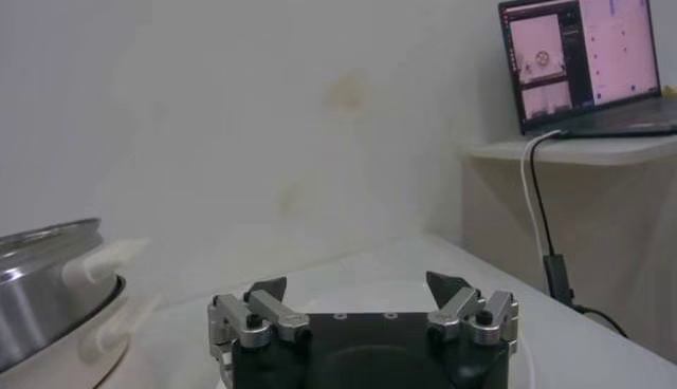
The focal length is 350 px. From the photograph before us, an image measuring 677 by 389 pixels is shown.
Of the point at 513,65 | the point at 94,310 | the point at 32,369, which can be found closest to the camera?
the point at 32,369

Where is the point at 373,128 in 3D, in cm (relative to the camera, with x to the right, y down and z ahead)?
(6.7, -14.8, 71.0)

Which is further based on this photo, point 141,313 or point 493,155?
point 493,155

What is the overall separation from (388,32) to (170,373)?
688 mm

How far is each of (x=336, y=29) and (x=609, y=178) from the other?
28.01 inches

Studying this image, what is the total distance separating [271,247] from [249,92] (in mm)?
302

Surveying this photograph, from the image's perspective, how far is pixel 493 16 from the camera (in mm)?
738

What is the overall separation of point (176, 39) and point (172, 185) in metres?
0.258

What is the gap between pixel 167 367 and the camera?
0.470 metres

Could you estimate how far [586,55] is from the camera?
2.360ft

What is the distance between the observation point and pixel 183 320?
59.4 cm

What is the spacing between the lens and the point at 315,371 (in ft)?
0.415

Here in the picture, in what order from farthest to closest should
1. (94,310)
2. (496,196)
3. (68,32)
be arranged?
(496,196) → (68,32) → (94,310)

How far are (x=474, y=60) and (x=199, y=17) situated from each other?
1.809 feet

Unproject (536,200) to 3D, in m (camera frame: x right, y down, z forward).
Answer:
(0.325, -0.001, 0.575)

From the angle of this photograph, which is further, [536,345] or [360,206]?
[360,206]

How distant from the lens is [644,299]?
2.904 ft

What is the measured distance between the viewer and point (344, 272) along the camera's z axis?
65.1 cm

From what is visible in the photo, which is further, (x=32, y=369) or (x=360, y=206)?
(x=360, y=206)

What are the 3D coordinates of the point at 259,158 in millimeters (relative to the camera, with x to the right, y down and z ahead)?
(-156, -83, 669)

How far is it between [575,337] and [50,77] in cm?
83.7

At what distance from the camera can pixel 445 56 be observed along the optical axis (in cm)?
72.4

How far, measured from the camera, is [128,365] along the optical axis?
1.106ft
